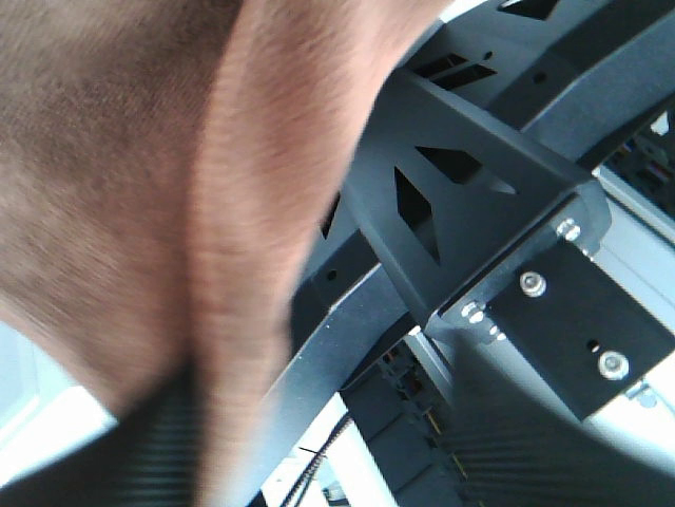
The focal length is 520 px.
[request] How far back from the lens is pixel <603, 308>?
A: 195 mm B: 362 mm
[reply] A
[request] Camera distance of pixel <579, 317>?
A: 563 mm B: 334 mm C: 198 mm
[reply] C
[request] Is the separation between pixel <343, 363> and the camera under 150 mm?
A: No B: Yes
[reply] A
[request] For this image, determine the depth of pixel <291, 323>.
A: 201 mm B: 297 mm
[reply] B
